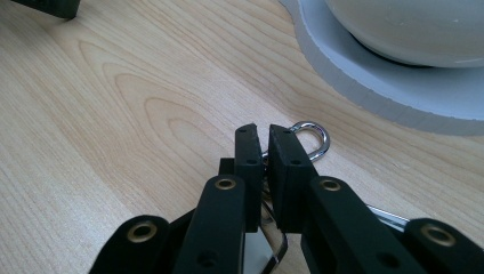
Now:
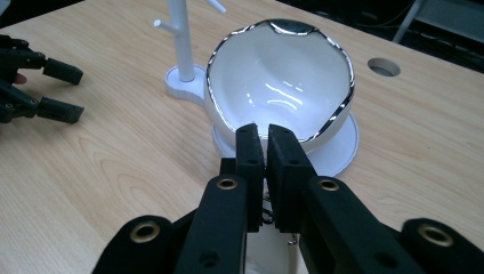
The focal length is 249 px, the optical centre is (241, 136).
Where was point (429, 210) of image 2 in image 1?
out of view
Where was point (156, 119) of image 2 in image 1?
[201, 14]
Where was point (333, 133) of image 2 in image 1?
out of view
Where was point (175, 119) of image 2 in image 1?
[231, 14]
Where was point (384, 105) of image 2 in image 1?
out of view
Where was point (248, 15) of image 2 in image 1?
out of view
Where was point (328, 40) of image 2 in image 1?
out of view
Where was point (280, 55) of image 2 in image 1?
out of view
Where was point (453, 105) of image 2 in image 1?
out of view
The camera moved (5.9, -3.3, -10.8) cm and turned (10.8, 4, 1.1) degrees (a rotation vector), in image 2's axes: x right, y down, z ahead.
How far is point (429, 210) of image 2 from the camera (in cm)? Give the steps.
Same point in image 1: out of view, so can't triangulate
Depth by eye ≈ 24.1 cm
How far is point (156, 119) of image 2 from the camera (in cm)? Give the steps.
Same point in image 1: (201, 14)
Lens distortion: small
Without the rotation = (201, 14) rotated by (-10.8, -4, -1.1) degrees = (185, 68)
Disparity in y = 68 - 119 = -51 px
Pixels from centre = 68 - 136 = -68 px
Depth = (focal length * move down - pixels from centre * move ahead) / disparity = (249 * (-3.3) - (-68) * (-10.8)) / (-51) = (-821.7 - 734.4) / (-51) = -1556.1 / (-51) = 30.5 cm
